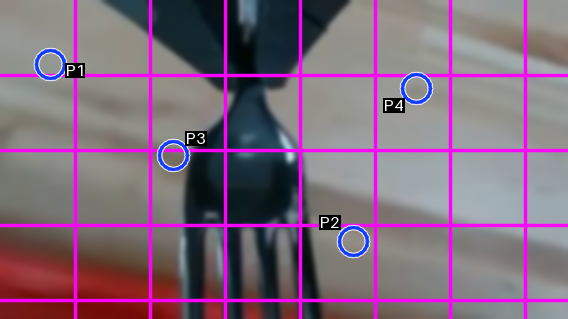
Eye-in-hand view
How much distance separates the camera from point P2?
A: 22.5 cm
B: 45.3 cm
A
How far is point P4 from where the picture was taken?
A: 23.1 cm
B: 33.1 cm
A
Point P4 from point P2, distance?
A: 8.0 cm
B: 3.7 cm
A
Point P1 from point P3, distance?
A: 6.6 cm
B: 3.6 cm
A
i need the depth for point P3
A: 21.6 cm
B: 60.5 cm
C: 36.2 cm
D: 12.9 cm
A
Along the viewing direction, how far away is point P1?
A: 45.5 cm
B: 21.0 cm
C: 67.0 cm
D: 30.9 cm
B
